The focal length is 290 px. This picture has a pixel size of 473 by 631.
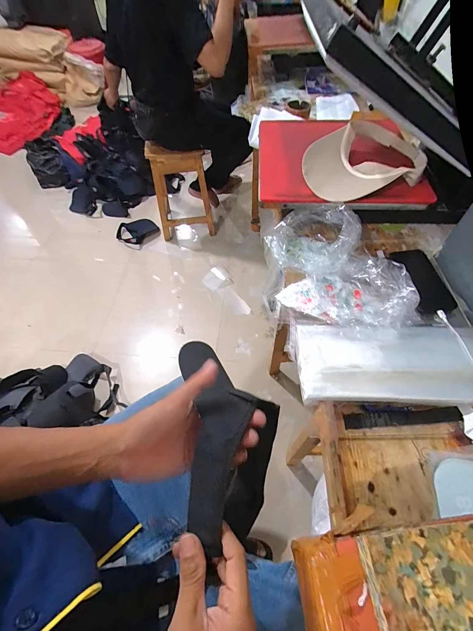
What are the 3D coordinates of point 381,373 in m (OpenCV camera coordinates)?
(0.249, 0.100, 0.506)

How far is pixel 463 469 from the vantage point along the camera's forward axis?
44.0cm

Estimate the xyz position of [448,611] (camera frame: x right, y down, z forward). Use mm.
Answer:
(174, 243, 240)

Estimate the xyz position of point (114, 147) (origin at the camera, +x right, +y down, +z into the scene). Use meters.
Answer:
(-0.927, -1.276, 2.228)

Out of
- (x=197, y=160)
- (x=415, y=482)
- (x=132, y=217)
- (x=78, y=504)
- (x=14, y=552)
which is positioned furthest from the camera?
(x=132, y=217)

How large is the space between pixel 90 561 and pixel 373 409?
426 millimetres

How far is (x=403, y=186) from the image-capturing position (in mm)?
661

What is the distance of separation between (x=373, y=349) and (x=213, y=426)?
13.86 inches

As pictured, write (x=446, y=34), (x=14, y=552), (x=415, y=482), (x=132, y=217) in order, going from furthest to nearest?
(x=132, y=217) > (x=446, y=34) > (x=415, y=482) > (x=14, y=552)

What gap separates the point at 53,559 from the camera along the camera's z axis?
272 millimetres

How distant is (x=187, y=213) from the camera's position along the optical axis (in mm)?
2104

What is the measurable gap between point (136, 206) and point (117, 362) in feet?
4.164

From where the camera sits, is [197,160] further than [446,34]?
Yes

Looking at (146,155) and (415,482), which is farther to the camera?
(146,155)

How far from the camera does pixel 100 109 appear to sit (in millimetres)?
2011

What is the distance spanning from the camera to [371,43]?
23.11 inches

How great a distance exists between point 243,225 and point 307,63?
0.904 metres

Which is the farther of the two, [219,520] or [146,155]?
[146,155]

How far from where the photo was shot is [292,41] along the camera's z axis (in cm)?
134.3

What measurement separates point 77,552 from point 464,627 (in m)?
0.343

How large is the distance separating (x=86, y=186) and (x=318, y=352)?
238.8 cm

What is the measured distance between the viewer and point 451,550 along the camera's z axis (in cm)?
26.2

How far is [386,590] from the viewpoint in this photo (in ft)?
0.810
